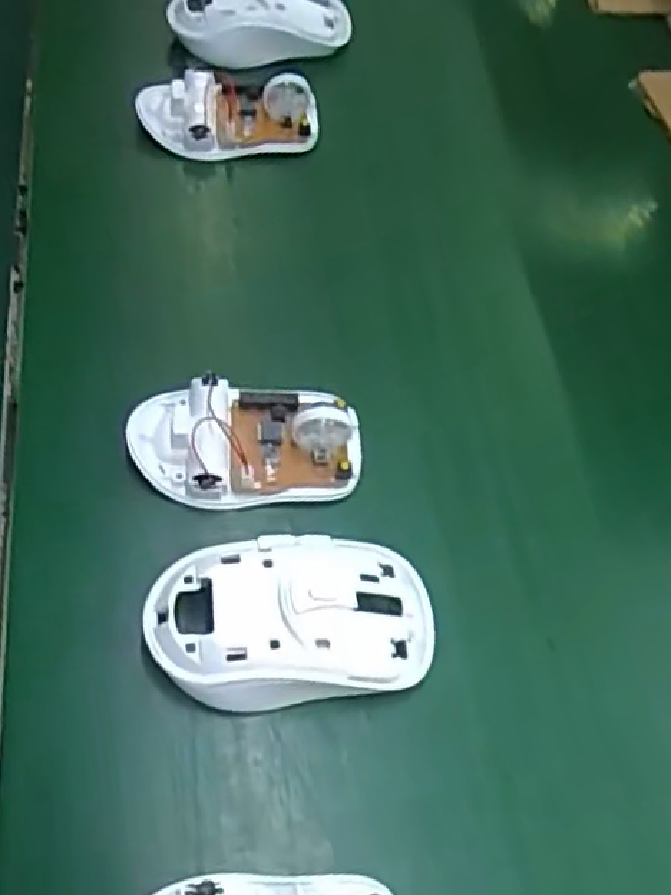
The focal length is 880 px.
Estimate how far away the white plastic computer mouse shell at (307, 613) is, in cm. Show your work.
Edge pixels: (143, 643), (430, 599)
Real span ≈ 10.7 cm
Apparent span = sqrt((430 - 143)^2 + (643 - 599)^2) = 290 px
Depth = focal length * real span / apparent span = 880 * 10.7 / 290 = 32.5 cm
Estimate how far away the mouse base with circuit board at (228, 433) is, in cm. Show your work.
Edge pixels: (124, 442), (362, 442)
Real span ≈ 9.9 cm
Apparent span = 362 - 124 = 238 px
Depth = focal length * real span / apparent span = 880 * 9.9 / 238 = 36.6 cm
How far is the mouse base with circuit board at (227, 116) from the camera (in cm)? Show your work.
Edge pixels: (135, 115), (318, 115)
Real span ≈ 9.9 cm
Apparent span = 318 - 135 = 183 px
Depth = focal length * real span / apparent span = 880 * 9.9 / 183 = 47.6 cm
